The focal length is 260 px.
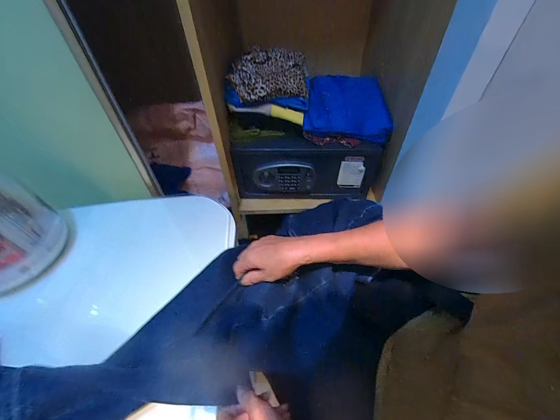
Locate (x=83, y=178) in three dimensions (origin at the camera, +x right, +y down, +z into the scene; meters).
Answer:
(-0.419, -0.066, 0.548)

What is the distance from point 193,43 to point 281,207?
18.26 inches

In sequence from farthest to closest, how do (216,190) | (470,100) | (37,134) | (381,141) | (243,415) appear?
(216,190) → (381,141) → (37,134) → (470,100) → (243,415)

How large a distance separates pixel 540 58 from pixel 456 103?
113mm

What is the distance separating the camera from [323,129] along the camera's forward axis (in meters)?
0.645

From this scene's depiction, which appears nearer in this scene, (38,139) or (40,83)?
(40,83)

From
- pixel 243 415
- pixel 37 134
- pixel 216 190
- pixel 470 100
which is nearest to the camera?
pixel 243 415

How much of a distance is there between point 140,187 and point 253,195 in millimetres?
302

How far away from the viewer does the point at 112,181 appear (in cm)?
58.1

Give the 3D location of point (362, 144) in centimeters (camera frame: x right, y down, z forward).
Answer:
(21.0, -16.6, 64.7)

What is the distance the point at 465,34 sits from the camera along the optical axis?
0.437 m

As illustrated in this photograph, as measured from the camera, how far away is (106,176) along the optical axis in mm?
569

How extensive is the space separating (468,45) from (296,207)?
51.2 cm

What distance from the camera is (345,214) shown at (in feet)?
1.924

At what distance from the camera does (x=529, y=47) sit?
0.371 metres

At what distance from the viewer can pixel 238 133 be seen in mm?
638

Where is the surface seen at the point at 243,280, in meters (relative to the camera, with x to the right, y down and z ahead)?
(-0.059, 0.116, 0.422)

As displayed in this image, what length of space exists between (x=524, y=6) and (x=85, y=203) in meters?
0.821

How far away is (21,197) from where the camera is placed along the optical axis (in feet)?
1.411

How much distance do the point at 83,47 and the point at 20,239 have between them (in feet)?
1.014

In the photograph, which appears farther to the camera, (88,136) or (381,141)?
(381,141)

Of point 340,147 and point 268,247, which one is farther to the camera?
point 340,147

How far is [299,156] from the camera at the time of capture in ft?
2.188
